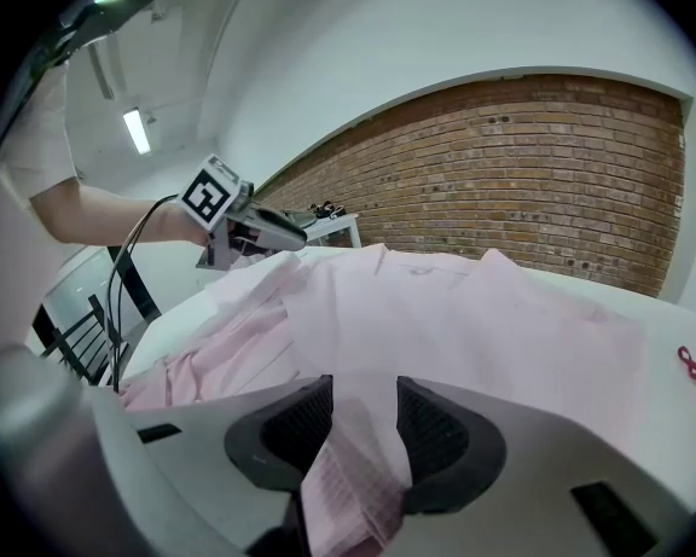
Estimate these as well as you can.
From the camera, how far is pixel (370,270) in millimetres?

291 millimetres.

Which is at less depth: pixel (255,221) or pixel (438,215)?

Pixel (255,221).

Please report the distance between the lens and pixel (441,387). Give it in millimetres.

81 millimetres.

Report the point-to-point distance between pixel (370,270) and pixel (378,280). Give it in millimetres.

41 millimetres.

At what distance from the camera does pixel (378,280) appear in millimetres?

255 millimetres.

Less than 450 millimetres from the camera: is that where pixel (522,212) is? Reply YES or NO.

NO.

